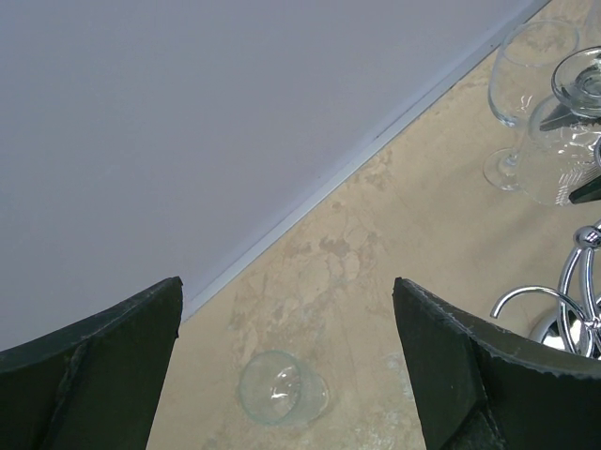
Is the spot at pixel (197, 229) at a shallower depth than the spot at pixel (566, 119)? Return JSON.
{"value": false}
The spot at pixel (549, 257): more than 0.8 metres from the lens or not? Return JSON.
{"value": false}
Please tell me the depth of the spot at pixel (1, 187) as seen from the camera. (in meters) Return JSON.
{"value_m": 0.344}
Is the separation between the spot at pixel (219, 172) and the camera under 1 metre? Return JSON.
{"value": true}
